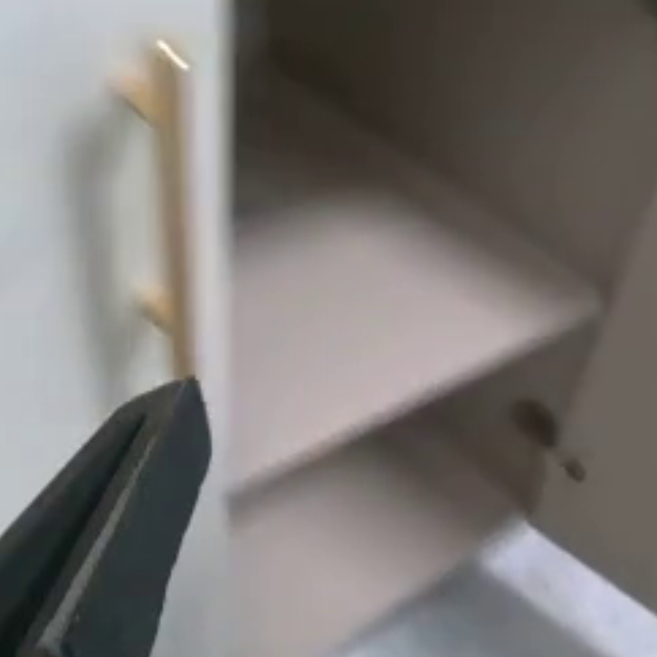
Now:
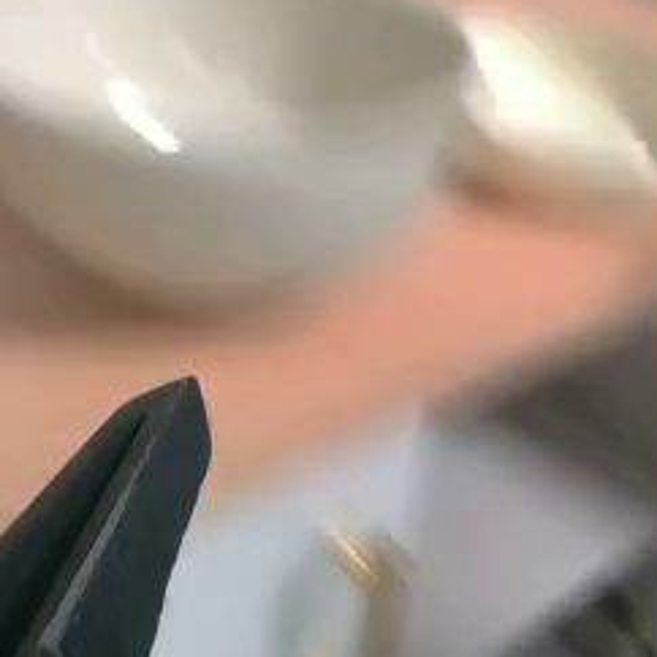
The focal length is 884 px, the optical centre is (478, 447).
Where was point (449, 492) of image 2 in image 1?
[352, 266]
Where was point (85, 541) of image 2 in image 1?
on the gripper
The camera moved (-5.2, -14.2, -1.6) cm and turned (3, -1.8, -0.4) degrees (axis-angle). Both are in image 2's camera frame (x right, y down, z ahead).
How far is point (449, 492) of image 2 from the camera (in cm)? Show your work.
Match in image 1: (352, 266)
Lens distortion: small
With the camera's turn undone = (352, 266) rotated by (-3, 1.8, 0.4) degrees = (382, 314)
Shift in y = 314 - 492 = -178 px
Pixels from centre = 314 - 447 = -133 px
Depth = (focal length · move down - pixels from centre · move ahead) / shift = (884 · (-14.2) - (-133) · (-1.6)) / (-178) = (-12552.8 - 212.8) / (-178) = -12765.6 / (-178) = 71.7 cm
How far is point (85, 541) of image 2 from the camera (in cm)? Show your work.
Match in image 1: it moves with the camera, so can't triangulate
Depth ≈ 9.3 cm
